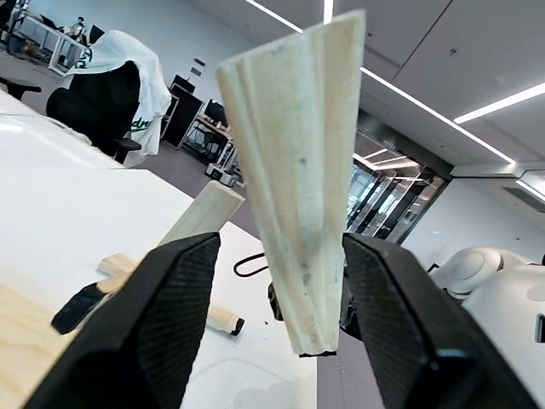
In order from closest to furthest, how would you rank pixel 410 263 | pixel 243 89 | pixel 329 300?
1. pixel 410 263
2. pixel 243 89
3. pixel 329 300

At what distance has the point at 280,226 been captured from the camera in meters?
0.111

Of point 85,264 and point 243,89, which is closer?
point 243,89

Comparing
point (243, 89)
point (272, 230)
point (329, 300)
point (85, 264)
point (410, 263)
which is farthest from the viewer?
point (85, 264)

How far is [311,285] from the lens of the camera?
0.129 metres

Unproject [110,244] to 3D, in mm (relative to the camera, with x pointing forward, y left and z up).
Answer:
(453, 294, -37)

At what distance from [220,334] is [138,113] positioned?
1.597 meters

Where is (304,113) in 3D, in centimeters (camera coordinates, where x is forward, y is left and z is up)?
(9.2, -0.9, 3.9)

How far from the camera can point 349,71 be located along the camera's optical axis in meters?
0.088

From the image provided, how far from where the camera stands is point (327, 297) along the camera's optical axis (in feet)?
0.448

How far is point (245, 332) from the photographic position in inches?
17.47

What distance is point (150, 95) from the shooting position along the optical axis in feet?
5.041

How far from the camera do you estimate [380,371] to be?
0.069 meters

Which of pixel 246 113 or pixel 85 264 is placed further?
pixel 85 264

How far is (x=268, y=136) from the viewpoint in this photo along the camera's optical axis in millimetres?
95

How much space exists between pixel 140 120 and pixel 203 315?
180.6cm

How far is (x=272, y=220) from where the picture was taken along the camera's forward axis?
11.0 cm

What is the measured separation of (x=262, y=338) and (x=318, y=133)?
431 millimetres

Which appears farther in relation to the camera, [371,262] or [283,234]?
[283,234]

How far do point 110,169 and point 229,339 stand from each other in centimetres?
59.5

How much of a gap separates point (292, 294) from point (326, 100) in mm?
92

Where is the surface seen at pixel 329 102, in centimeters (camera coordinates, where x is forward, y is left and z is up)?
(9.2, -1.8, 4.3)

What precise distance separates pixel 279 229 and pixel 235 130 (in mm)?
44
